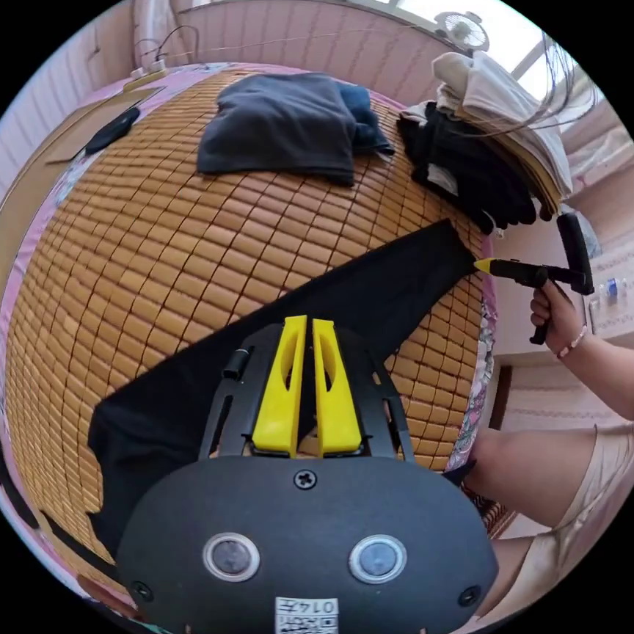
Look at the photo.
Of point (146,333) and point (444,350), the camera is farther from point (444,350).
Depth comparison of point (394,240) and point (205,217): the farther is point (394,240).
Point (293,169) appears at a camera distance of 29 centimeters.
